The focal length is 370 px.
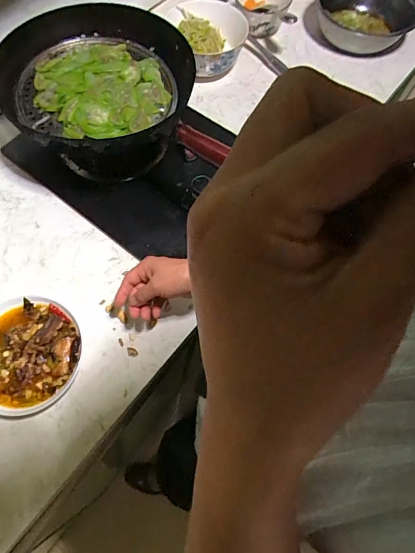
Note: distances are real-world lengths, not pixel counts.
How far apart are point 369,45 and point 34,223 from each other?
81.3 centimetres

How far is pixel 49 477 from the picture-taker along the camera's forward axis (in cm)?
47.1

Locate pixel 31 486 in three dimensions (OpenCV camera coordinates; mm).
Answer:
(-231, 271, 464)

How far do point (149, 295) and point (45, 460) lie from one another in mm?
257

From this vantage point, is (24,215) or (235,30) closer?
(24,215)

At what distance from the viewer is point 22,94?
577mm

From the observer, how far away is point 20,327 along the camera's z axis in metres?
0.522

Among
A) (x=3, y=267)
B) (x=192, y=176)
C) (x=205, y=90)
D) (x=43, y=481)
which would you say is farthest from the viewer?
(x=205, y=90)

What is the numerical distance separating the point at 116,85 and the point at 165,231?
259mm

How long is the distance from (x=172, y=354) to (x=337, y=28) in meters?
0.802

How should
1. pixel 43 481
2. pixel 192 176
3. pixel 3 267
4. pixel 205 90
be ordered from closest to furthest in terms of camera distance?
pixel 43 481, pixel 3 267, pixel 192 176, pixel 205 90

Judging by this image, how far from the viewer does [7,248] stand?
1.928 ft

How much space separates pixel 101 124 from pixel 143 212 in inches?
6.31

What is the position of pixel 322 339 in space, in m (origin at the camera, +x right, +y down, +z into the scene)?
(0.029, 0.017, 0.102)

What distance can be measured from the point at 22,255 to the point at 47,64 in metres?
0.334

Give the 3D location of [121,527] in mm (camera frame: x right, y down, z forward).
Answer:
(-259, 729, 1076)

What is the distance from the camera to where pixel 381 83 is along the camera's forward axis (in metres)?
0.849

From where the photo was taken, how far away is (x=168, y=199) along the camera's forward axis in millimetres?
657

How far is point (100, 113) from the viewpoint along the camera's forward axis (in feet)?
1.877

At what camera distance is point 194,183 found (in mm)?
629

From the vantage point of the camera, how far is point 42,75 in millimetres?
593

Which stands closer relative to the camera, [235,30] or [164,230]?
[164,230]

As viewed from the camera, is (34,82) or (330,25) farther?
(330,25)
